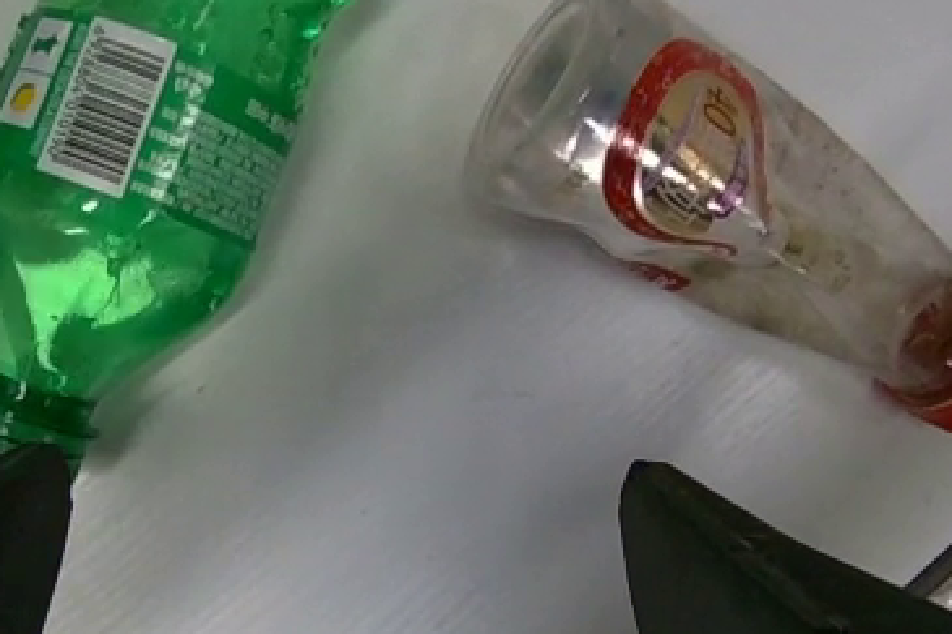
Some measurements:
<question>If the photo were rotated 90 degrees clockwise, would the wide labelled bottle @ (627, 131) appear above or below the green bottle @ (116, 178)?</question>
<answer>below</answer>
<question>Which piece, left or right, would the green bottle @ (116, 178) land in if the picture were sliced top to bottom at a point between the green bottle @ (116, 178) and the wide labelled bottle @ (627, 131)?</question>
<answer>left</answer>
